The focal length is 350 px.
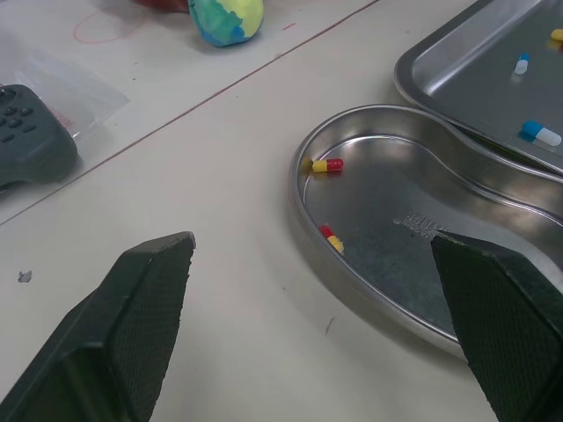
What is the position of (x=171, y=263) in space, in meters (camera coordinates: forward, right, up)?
(0.083, -0.027, -0.012)

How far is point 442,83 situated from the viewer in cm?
26.0

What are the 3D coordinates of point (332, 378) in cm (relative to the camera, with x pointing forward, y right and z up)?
(14.7, 2.1, -7.1)

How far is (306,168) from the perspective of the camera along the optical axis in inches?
8.20

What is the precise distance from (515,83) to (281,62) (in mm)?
181

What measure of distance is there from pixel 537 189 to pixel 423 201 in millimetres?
58

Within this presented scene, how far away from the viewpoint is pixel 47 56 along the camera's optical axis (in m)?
0.355

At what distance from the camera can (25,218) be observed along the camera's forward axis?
225mm

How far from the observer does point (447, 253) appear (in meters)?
0.092

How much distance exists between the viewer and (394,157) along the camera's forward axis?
221mm

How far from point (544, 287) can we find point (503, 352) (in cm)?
1.6

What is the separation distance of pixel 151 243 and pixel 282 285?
100 mm

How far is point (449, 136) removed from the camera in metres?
0.203

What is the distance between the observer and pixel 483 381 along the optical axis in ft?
0.252

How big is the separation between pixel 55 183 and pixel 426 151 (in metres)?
0.252

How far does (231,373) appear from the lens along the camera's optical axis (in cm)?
15.3

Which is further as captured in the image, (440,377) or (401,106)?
(401,106)

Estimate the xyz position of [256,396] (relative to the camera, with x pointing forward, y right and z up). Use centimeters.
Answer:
(14.6, -1.1, -7.8)

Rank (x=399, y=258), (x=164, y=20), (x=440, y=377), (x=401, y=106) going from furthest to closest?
(x=164, y=20)
(x=401, y=106)
(x=399, y=258)
(x=440, y=377)

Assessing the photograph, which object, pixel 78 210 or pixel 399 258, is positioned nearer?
pixel 399 258

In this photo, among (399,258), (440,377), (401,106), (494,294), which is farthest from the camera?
(401,106)

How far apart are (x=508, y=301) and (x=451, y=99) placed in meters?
0.221
